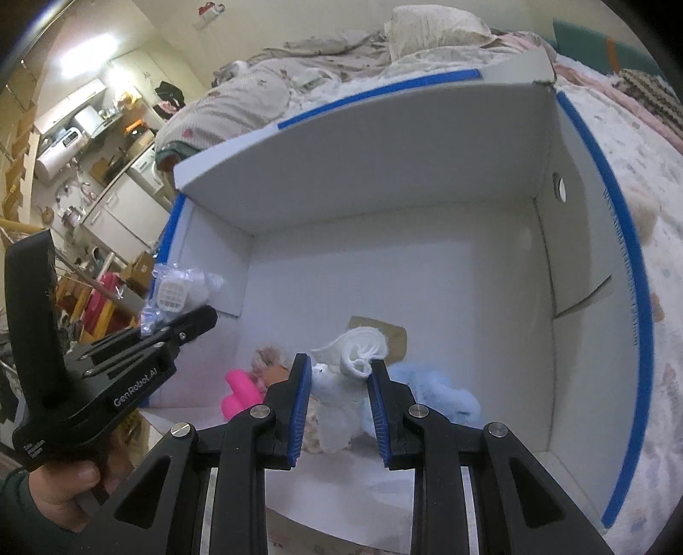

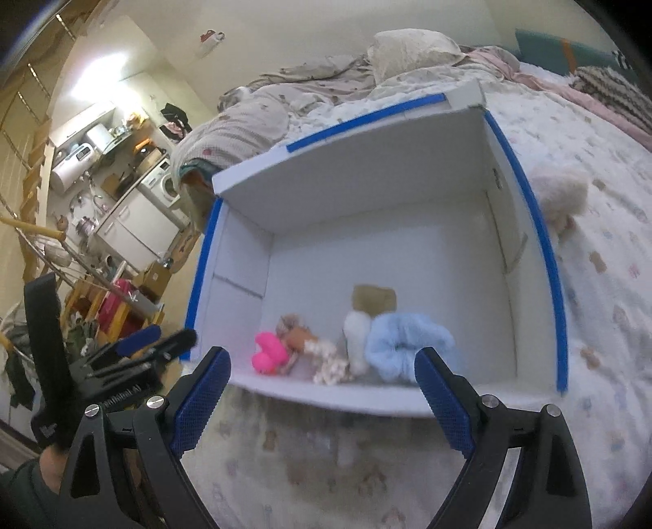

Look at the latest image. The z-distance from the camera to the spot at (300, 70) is 108cm.
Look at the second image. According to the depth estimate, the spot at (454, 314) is 23cm from the camera.
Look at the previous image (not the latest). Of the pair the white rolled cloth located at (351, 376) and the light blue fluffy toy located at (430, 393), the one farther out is the light blue fluffy toy.
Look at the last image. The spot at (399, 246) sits 28cm from the camera.
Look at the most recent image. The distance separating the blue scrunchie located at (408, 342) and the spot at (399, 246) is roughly 12cm.
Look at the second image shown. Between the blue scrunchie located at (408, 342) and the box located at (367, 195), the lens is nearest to the blue scrunchie.
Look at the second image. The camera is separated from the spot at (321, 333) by 30cm.
